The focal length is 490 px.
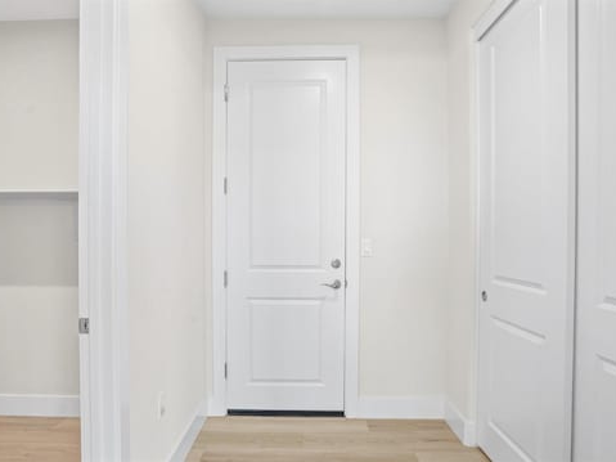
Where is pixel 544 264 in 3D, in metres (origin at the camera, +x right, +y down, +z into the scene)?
(0.97, 0.14, 2.03)

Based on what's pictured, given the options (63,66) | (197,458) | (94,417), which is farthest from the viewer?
(63,66)

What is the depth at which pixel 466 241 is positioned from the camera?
2823 mm

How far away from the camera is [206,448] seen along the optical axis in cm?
269

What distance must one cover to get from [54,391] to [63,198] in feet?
4.12

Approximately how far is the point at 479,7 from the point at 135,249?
2171mm

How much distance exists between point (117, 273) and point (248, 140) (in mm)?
1659

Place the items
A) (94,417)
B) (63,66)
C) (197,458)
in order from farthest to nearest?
(63,66) → (197,458) → (94,417)

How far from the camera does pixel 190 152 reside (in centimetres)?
282

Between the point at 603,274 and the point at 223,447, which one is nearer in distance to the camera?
the point at 603,274

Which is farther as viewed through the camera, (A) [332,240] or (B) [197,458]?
(A) [332,240]

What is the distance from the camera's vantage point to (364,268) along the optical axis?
320 centimetres

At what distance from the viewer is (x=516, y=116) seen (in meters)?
2.31

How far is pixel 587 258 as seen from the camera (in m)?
1.78

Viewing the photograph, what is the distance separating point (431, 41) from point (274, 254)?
1719mm

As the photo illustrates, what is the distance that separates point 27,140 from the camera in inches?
123

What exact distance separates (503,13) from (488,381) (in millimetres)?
1871

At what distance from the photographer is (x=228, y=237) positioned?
126 inches

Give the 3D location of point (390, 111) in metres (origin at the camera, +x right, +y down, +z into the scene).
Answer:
(0.54, -0.78, 3.20)

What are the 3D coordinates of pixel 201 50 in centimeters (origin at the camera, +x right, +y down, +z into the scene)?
(-68, -114, 306)

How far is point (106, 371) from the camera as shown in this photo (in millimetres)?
1680

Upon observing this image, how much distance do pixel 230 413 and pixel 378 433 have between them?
3.16 ft

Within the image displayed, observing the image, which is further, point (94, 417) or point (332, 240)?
point (332, 240)
